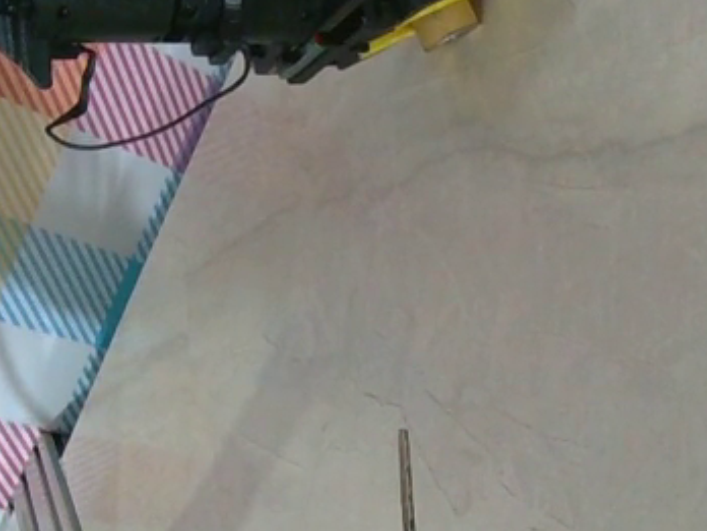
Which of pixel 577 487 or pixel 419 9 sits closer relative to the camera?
pixel 577 487

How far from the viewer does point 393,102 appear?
42.4cm

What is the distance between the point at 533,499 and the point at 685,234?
10.2 cm

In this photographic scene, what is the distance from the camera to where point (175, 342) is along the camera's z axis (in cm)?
55.4

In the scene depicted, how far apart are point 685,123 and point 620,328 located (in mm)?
74

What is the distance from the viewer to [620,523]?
0.776ft

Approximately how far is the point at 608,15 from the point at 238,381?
0.914 ft

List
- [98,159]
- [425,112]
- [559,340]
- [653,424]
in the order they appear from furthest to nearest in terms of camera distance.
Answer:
[98,159] → [425,112] → [559,340] → [653,424]

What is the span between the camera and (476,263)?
0.329m

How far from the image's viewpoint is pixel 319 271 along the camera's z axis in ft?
1.409

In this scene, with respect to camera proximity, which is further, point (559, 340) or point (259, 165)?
point (259, 165)

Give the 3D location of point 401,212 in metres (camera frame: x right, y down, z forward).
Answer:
(0.024, -0.025, 0.386)

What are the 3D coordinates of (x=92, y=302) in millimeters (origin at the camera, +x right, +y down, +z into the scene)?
(-229, 33, 724)

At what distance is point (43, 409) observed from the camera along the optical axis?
0.733 m

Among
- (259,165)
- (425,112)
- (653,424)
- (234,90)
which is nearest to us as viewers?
(653,424)

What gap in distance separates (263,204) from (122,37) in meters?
0.221

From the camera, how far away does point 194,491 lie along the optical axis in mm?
464

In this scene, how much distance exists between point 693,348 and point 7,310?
0.603m

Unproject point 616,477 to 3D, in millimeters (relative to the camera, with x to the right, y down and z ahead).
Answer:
(83, 67, 243)

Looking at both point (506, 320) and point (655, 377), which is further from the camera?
point (506, 320)

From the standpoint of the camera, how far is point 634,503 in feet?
0.770

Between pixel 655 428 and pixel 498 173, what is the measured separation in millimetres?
137

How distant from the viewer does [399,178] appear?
0.397m
